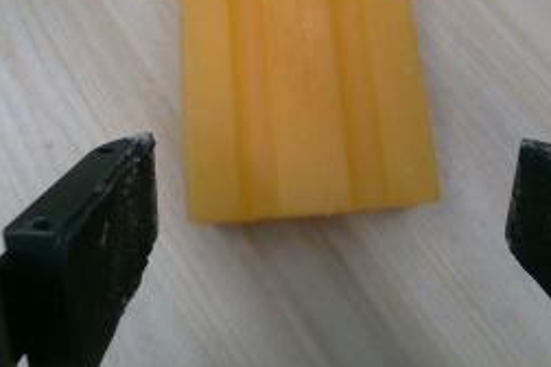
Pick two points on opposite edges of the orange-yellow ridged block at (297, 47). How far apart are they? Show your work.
Real size ≈ 6.9 cm
Endpoints: (181, 56), (414, 39)
Apparent size = √((414 - 181)² + (56 - 39)²) = 234 px
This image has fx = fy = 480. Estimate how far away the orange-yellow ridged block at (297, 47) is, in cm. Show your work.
Depth = focal length · real size / apparent size = 480 · 6.9 / 234 = 14.2 cm
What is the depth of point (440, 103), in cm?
17.1
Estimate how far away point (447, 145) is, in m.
0.167
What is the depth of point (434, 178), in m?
0.133
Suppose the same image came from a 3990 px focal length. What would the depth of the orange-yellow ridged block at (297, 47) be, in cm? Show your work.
Depth = focal length · real size / apparent size = 3990 · 6.9 / 234 = 117.7 cm
